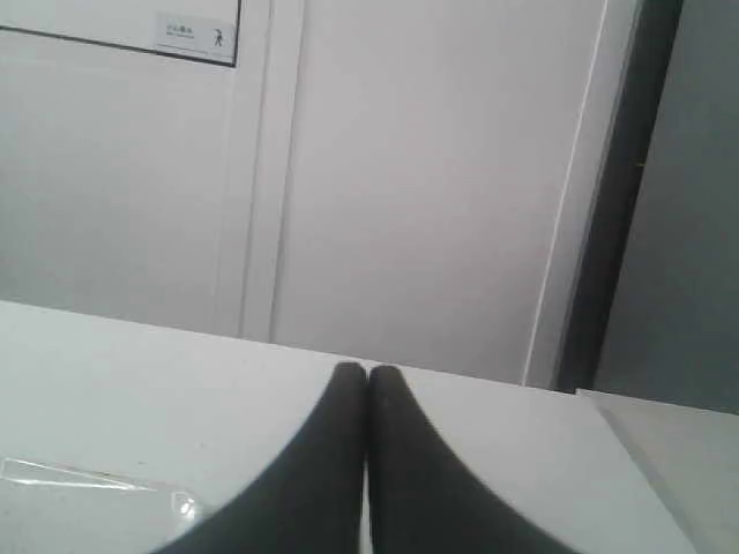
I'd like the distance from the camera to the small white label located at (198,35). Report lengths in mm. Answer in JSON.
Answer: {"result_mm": 1011}
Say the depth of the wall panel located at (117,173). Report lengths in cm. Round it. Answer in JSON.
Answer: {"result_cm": 108}
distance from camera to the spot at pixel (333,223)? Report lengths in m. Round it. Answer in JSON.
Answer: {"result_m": 1.08}
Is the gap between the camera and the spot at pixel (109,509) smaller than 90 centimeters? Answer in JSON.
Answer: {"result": true}
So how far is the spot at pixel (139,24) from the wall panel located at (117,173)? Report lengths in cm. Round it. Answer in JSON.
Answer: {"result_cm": 27}
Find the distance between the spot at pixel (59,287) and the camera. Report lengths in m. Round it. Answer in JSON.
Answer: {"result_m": 1.13}
